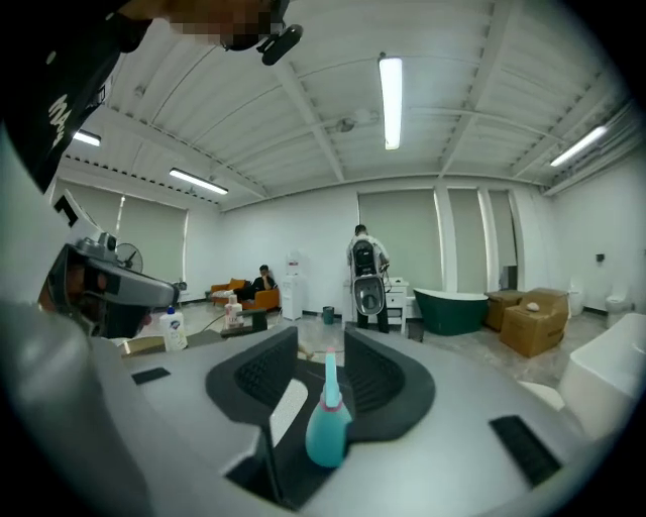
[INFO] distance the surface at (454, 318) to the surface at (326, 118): 3.1 m
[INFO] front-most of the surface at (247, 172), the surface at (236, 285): The surface at (247, 172)
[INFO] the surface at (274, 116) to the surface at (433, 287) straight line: 3.6 m
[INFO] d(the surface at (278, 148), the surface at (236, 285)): 3.2 m
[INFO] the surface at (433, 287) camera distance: 2.4 m
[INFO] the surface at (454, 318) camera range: 1.7 m
